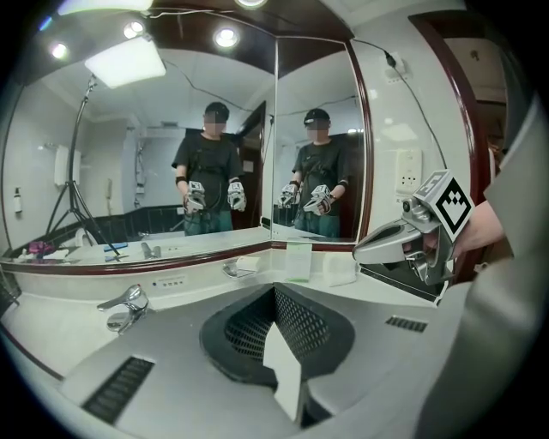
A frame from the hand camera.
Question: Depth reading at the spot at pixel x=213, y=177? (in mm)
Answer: 865

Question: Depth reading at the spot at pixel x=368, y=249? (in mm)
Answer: 154

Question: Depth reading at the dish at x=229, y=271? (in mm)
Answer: 371

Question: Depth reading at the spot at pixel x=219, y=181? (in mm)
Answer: 894

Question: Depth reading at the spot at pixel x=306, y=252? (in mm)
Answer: 452

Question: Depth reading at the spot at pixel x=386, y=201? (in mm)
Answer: 378

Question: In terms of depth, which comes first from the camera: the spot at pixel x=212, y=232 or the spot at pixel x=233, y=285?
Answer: spot at pixel x=233, y=285

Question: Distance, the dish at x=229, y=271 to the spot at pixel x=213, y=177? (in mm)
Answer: 735

